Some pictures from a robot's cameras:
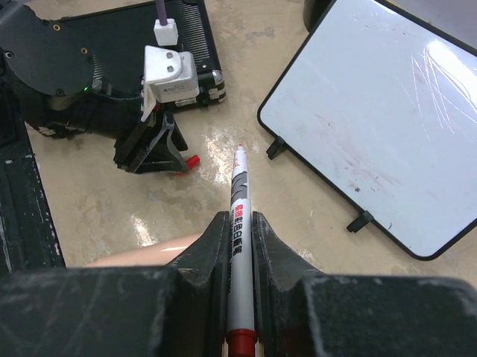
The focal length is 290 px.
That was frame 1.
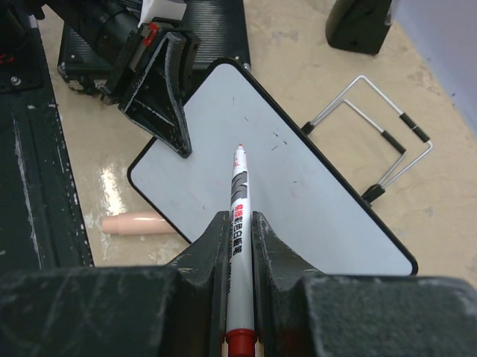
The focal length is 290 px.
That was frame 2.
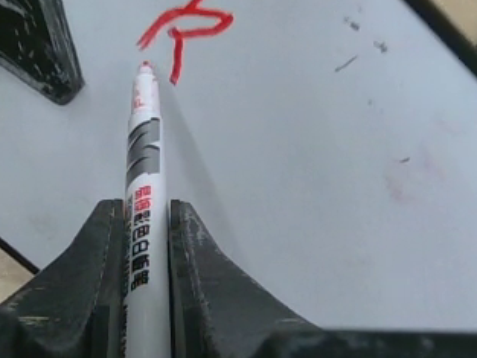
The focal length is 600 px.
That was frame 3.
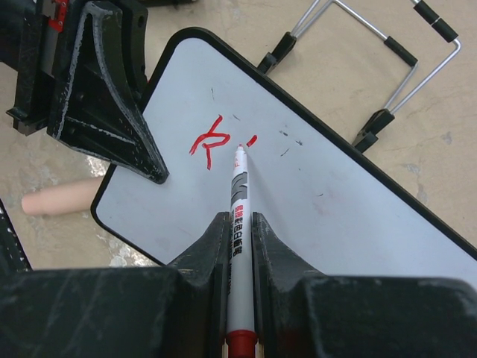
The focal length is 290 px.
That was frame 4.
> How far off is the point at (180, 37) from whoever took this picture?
17.5 cm.
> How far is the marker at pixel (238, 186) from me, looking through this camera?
15.3 cm.
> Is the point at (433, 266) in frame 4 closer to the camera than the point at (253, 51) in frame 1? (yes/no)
Yes.
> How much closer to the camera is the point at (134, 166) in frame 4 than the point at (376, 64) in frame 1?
12.6 cm.
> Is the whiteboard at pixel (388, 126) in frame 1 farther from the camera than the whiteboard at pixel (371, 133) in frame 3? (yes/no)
Yes.
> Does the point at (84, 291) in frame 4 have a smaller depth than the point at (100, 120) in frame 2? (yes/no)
Yes.
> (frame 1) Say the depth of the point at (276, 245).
9.9 cm.
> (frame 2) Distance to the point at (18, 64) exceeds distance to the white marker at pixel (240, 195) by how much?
32.9 cm.
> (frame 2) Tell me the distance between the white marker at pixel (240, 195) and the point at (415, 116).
54.1 cm.
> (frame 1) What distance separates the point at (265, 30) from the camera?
54.2 cm.
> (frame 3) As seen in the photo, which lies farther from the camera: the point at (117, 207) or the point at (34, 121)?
The point at (34, 121).
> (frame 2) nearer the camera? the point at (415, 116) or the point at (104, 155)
The point at (104, 155).
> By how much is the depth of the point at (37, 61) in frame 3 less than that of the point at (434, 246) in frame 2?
27.0 cm.
